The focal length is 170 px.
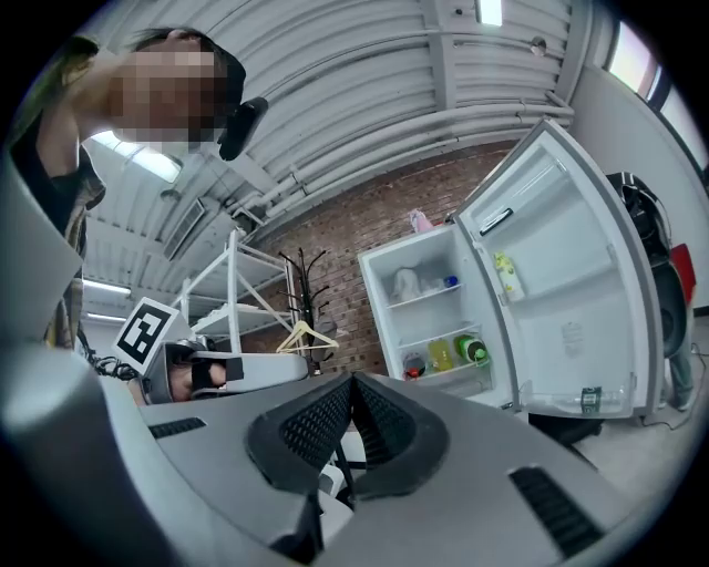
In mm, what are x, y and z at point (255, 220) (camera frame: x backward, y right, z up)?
(-1642, -1097, 715)

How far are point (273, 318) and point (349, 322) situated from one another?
0.660 meters

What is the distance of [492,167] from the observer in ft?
3.707

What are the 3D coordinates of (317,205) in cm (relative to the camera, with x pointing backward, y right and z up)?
(-172.4, -40.3, 88.0)

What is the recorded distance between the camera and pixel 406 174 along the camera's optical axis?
4.706 ft

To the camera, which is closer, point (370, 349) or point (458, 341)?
point (458, 341)

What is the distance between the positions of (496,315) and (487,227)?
1.019 feet

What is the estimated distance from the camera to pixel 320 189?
4.889 ft

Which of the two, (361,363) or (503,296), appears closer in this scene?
(503,296)

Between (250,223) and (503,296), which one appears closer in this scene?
(503,296)

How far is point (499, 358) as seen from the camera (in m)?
0.522

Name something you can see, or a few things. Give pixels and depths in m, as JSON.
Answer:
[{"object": "fridge", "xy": [431, 301], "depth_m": 1.022}]

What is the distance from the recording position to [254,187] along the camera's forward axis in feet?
5.126

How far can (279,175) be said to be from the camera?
62.06 inches

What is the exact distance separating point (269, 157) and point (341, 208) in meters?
0.938

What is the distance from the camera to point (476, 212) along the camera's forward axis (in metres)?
0.497

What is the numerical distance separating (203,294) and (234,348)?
1086mm

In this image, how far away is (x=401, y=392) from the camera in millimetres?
75
